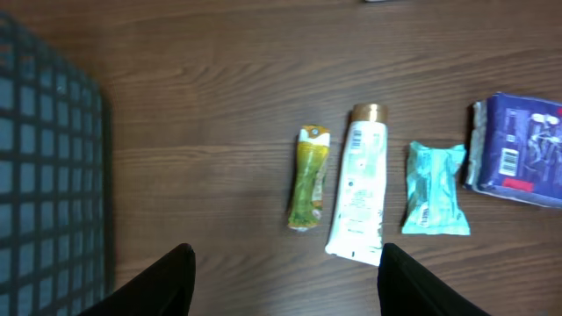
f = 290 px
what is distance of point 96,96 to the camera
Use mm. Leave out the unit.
378
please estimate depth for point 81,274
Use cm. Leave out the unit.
31.8
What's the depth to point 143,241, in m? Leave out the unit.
0.411
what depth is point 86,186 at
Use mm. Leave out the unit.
341
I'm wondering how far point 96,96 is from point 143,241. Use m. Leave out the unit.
0.211
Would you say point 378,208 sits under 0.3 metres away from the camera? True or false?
false
